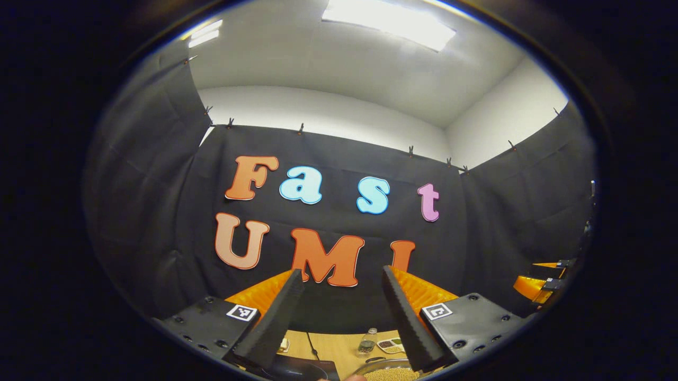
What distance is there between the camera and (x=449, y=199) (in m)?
0.97

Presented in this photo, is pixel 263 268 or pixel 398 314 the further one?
pixel 263 268

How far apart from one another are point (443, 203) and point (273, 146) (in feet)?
3.96

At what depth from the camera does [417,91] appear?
203.5 centimetres

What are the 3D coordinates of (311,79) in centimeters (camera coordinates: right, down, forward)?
(-47.1, -221.3, 229.4)

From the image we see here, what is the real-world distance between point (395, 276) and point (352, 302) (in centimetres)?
78.3

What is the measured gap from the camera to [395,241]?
2.599 feet

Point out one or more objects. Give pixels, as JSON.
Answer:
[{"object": "black induction cooktop", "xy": [299, 368]}, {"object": "black cord", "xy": [313, 352]}, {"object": "pot", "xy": [389, 372]}]

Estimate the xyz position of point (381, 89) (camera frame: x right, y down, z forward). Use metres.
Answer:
(0.714, -1.926, 2.256)

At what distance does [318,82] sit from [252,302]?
10.499ft

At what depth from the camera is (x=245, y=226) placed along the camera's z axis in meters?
0.74

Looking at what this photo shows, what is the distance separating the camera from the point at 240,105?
224.1 cm

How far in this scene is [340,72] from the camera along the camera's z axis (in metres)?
2.06

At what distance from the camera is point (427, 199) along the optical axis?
3.118 ft

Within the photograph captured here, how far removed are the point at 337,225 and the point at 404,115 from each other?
9.317 feet

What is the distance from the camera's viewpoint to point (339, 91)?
2.50 m

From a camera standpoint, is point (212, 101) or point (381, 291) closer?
point (381, 291)

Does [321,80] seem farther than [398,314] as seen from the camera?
Yes
